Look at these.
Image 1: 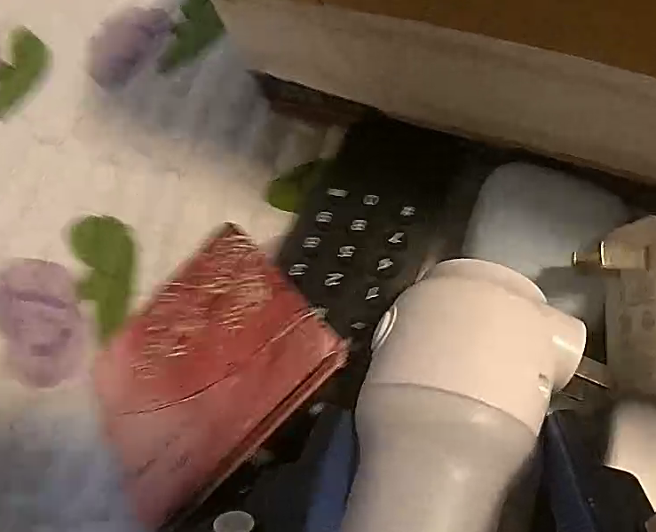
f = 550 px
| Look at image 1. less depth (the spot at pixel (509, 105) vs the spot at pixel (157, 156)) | The spot at pixel (509, 105). |
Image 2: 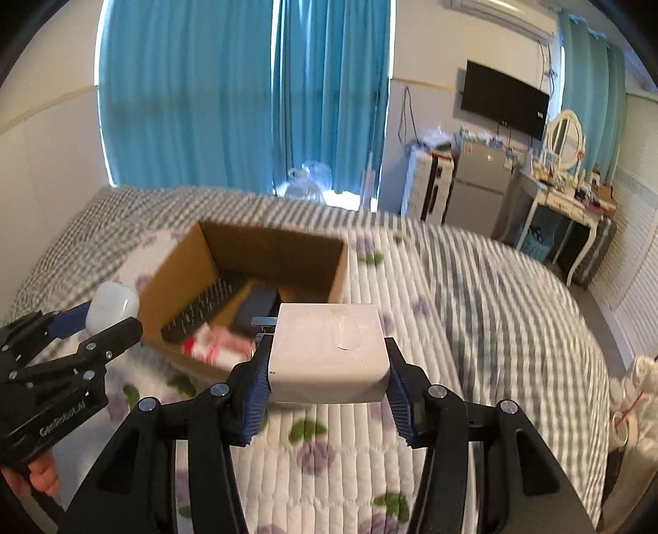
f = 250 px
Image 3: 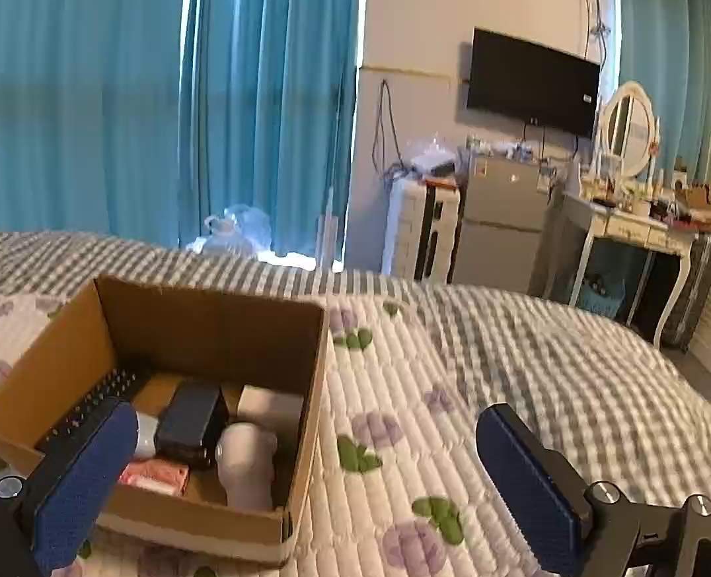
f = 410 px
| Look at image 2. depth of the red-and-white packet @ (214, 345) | 30 cm. |
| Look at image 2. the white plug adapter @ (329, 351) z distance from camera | 10 cm. |
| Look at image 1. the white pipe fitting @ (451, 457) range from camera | 10 cm. |
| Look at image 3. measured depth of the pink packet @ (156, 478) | 27 cm. |
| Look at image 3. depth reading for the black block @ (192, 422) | 30 cm. |
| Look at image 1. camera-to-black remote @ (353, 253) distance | 17 cm. |
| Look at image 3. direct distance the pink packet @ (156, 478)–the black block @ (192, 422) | 6 cm. |
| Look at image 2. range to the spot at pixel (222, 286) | 37 cm. |
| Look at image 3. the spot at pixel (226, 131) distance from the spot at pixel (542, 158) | 177 cm. |
